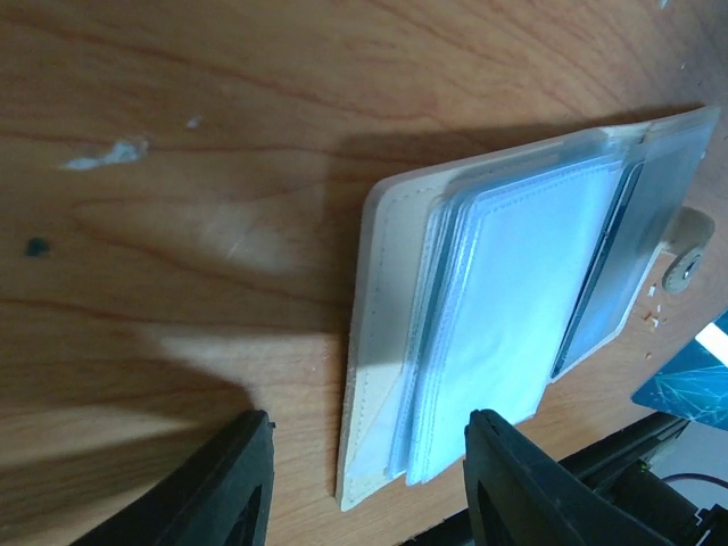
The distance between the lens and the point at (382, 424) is 115 mm.
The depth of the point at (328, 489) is 130 mm.
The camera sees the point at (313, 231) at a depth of 80 mm.
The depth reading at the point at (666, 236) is 176 mm.
